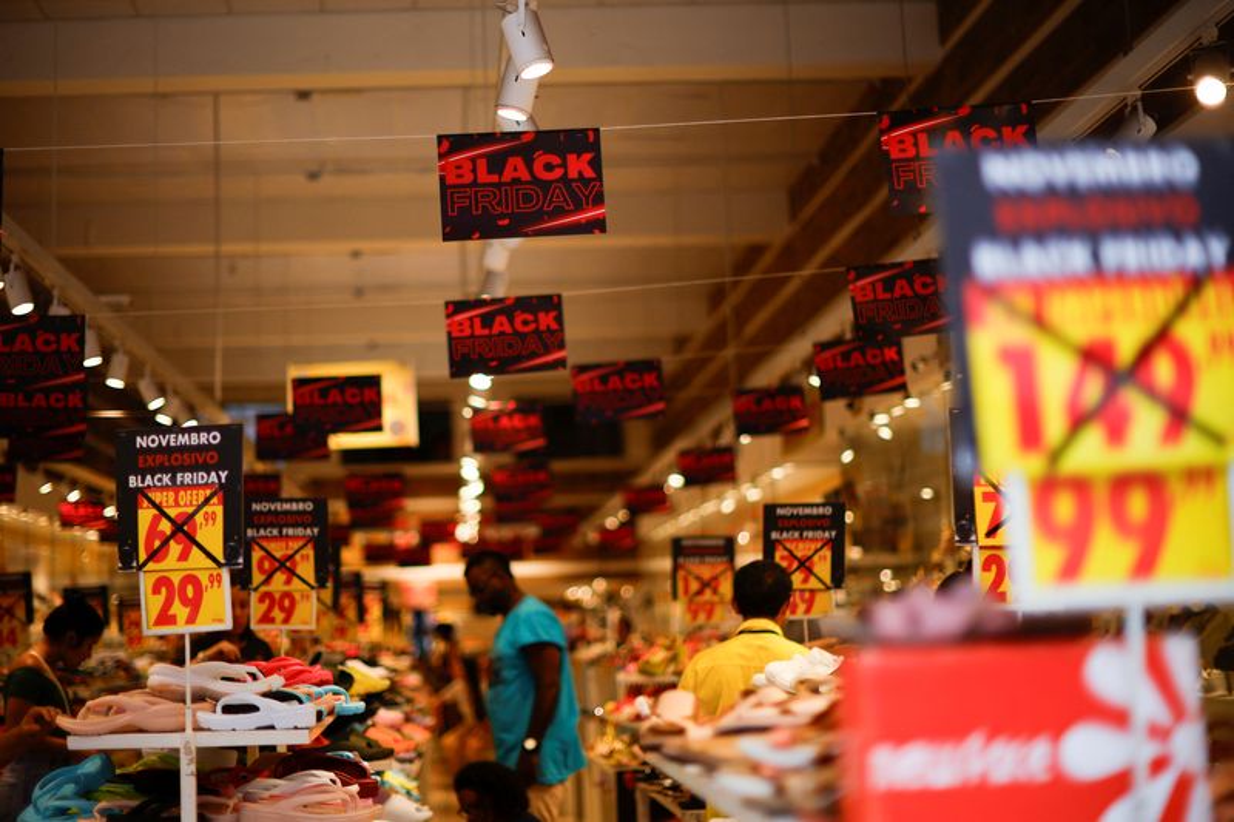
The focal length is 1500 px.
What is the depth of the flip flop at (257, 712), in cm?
481.6
